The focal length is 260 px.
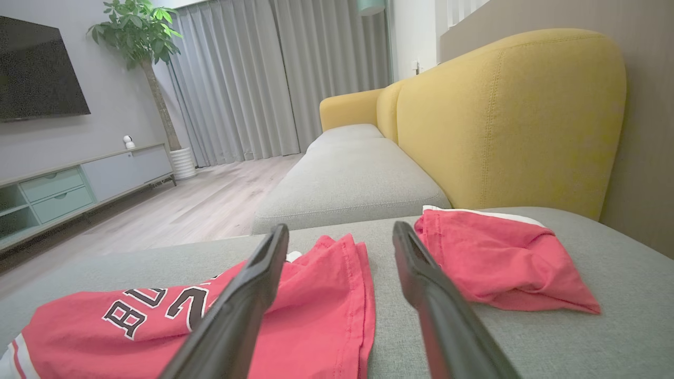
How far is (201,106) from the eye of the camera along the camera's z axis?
3.73 meters

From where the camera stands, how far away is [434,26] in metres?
1.61

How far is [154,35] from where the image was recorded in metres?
2.74

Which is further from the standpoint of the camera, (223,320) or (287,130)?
(287,130)

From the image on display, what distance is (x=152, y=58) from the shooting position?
2946mm

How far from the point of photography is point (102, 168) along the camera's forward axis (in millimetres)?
2088

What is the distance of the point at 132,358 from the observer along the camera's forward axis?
231mm

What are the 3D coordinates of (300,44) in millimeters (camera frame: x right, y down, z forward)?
(-490, -2201, 3400)

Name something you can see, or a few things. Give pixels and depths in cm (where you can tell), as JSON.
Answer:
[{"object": "wall-mounted television", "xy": [36, 68]}, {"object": "sofa", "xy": [348, 179], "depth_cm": 80.7}, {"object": "tall potted plant", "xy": [139, 31], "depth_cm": 265.4}]

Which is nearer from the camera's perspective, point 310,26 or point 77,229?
point 77,229

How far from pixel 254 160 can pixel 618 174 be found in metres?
3.93

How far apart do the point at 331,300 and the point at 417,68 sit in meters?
2.39

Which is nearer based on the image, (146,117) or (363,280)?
(363,280)

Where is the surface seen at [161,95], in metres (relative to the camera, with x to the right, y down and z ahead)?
(-2.165, -1.426, 3.137)

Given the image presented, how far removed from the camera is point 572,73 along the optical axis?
1.555 feet

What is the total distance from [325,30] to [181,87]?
7.111 ft

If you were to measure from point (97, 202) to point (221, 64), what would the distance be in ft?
8.09

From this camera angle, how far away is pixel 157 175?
270.3 cm
